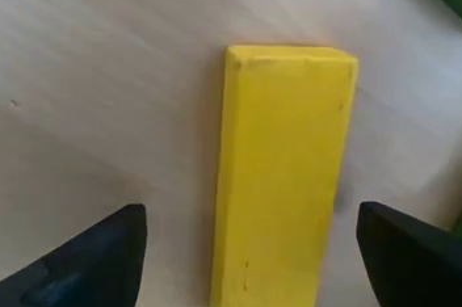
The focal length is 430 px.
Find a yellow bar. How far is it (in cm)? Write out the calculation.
Pixel: (278, 190)
Opposite edges: (215, 195), (333, 202)
Size in pixels = sqrt((333 - 215)**2 + (202 - 195)**2) = 118 px
Physical size ~ 2.7 cm
Distance from the camera = focal length * physical size / size in pixels = 430 * 2.7 / 118 = 9.8 cm
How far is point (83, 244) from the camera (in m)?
0.080
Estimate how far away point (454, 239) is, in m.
0.081
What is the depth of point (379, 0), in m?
0.093
